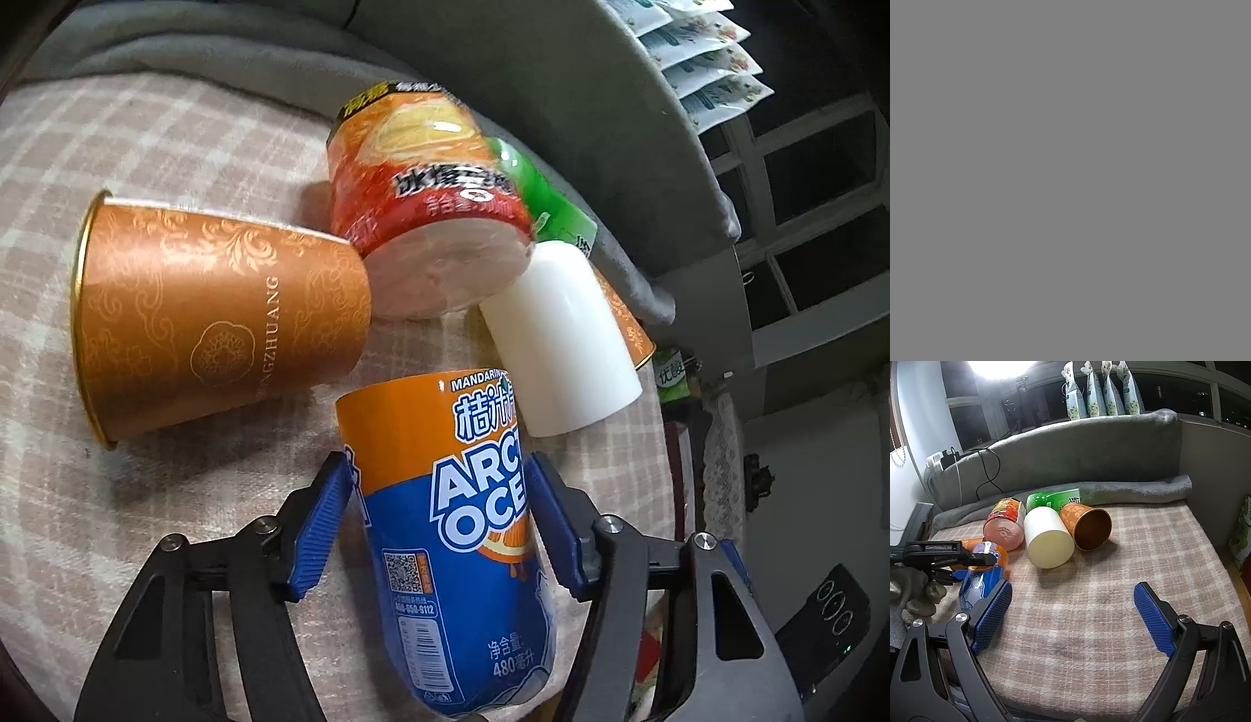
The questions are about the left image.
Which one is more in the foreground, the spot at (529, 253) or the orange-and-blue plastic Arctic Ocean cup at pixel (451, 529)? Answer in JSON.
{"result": "orange-and-blue plastic Arctic Ocean cup at pixel (451, 529)"}
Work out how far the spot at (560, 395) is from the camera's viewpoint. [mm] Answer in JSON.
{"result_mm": 159}
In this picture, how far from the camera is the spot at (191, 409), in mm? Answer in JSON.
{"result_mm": 70}
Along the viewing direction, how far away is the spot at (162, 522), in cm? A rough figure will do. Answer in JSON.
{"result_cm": 8}
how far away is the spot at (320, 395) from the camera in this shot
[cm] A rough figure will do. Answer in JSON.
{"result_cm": 13}
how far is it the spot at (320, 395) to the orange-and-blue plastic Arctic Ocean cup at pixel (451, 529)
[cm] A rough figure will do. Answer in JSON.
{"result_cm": 8}
